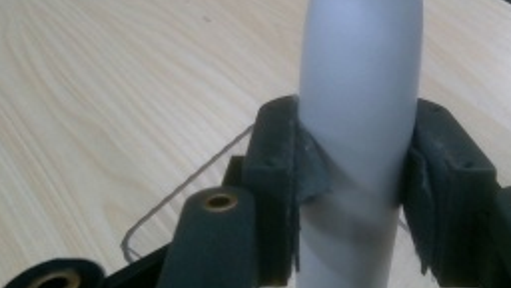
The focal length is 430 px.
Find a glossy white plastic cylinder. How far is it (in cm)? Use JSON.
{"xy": [360, 63], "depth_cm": 8.1}
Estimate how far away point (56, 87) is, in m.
0.34
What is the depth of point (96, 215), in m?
0.28
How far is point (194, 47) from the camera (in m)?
0.36
